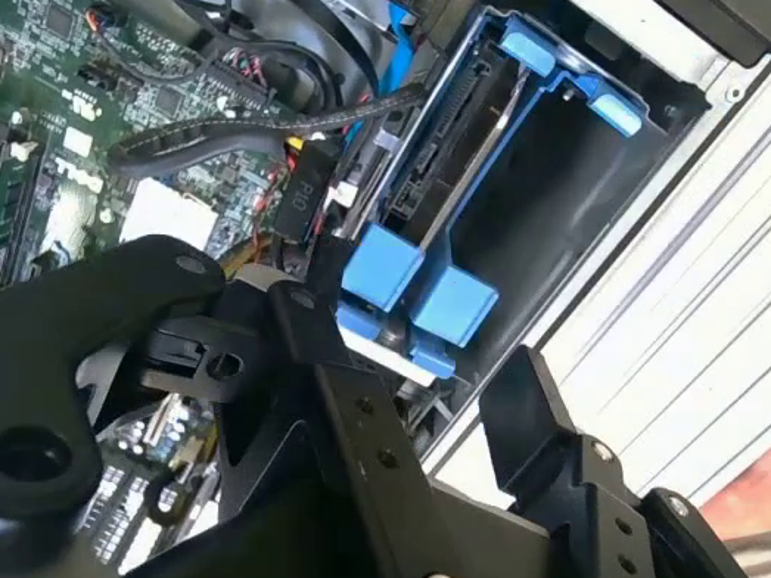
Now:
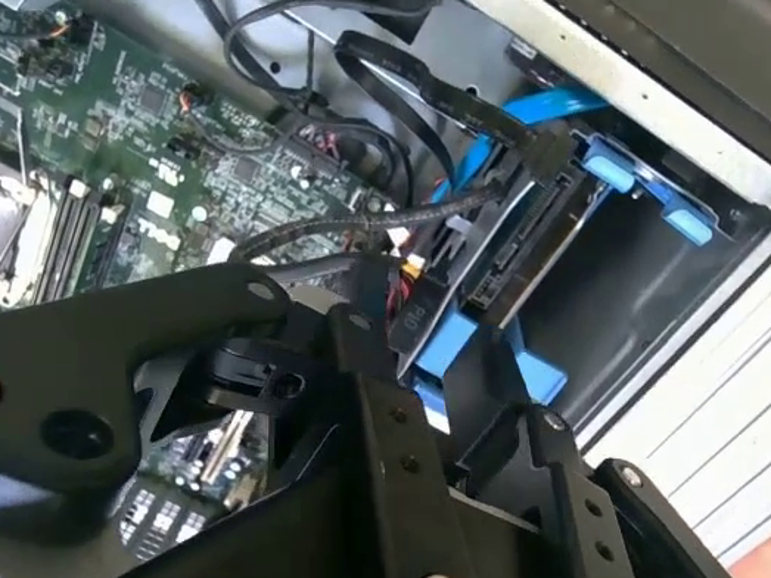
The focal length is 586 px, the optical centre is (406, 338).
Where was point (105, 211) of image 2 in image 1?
[14, 147]
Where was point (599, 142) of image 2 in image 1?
[516, 20]
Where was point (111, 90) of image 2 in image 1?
[12, 11]
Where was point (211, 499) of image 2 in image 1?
[156, 462]
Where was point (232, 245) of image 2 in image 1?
[157, 185]
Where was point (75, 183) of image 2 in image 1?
out of view
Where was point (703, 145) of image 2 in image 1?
[625, 12]
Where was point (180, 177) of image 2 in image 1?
[97, 111]
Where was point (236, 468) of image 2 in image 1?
[180, 429]
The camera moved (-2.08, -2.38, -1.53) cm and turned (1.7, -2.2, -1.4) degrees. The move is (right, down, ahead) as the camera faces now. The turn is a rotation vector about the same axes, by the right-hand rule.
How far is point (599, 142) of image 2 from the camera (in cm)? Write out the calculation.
Match in image 1: (516, 20)
Lens distortion: small
Without the rotation = (516, 20) rotated by (-1.7, 2.2, 1.4) degrees = (545, 43)
Parallax in y = 43 − 142 = -99 px
Pixels from centre = 43 − 338 = -295 px
Depth = (focal length × move down − pixels from centre × move ahead) ÷ parallax = (586 × (-2.38) − (-295) × (-1.53)) ÷ (-99) = (-1394.68 − 451.35) ÷ (-99) = -1846.03 ÷ (-99) = 18.6 cm
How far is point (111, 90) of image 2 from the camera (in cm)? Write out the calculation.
Match in image 1: (12, 11)
Lens distortion: small
Without the rotation = (12, 11) rotated by (-1.7, 2.2, 1.4) degrees = (57, 32)
Parallax in y = 32 − 90 = -58 px
Pixels from centre = 32 − 338 = -306 px
Depth = (focal length × move down − pixels from centre × move ahead) ÷ parallax = (586 × (-2.38) − (-306) × (-1.53)) ÷ (-58) = (-1394.68 − 468.18) ÷ (-58) = -1862.86 ÷ (-58) = 32.1 cm
